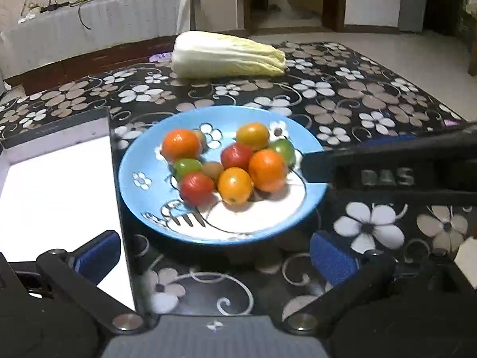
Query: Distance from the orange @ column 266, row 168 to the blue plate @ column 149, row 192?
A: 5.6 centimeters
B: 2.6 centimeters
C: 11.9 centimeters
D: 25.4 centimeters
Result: C: 11.9 centimeters
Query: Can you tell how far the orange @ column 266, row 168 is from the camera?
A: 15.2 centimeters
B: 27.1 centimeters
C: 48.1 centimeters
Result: B: 27.1 centimeters
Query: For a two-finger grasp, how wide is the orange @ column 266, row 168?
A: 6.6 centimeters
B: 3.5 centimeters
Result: B: 3.5 centimeters
